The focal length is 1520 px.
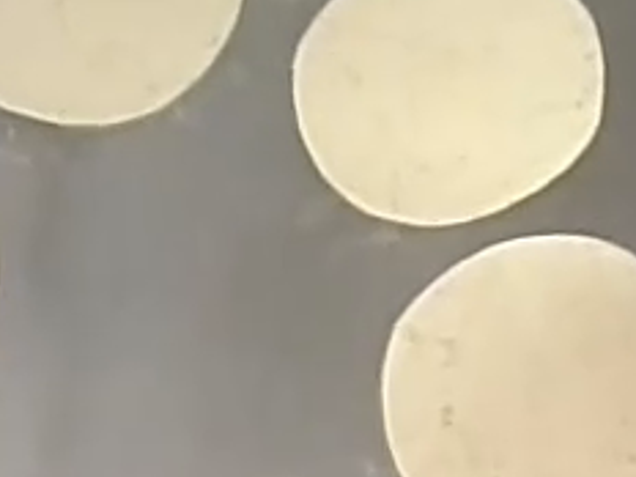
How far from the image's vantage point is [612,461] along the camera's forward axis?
1.967 ft

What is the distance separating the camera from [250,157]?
66.4cm

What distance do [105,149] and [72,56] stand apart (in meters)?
0.050

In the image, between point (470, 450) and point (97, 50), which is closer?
point (470, 450)

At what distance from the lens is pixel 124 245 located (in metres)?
0.653

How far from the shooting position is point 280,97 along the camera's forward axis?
2.214ft

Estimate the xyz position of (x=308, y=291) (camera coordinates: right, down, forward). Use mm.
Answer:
(-4, 22, 639)

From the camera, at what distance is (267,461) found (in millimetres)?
616

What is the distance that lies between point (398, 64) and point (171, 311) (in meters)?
0.147

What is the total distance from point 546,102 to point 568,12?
47 millimetres

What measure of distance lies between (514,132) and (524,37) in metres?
0.047

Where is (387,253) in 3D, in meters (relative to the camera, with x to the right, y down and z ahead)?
(0.030, 0.006, 0.643)

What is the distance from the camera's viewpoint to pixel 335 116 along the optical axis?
66.8 cm

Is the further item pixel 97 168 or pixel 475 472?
pixel 97 168

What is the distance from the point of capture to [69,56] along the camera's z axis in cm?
69.1

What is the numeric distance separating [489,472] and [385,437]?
44mm

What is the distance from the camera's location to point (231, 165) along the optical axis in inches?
26.08

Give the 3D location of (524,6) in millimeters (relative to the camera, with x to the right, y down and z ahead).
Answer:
(93, -104, 678)

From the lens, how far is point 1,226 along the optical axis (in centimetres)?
66.3

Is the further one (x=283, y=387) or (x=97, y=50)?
(x=97, y=50)

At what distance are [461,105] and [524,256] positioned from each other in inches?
2.99
